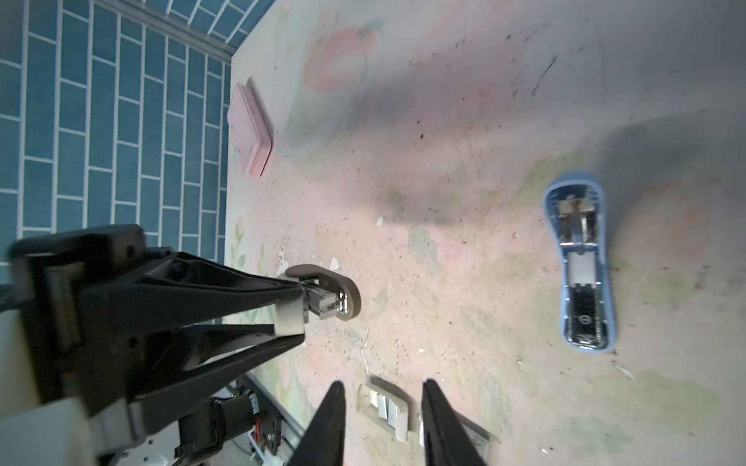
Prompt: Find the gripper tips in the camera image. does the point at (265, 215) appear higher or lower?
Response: higher

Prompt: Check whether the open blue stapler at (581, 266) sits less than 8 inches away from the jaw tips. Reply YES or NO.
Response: YES

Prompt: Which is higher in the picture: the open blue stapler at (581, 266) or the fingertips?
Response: the open blue stapler at (581, 266)

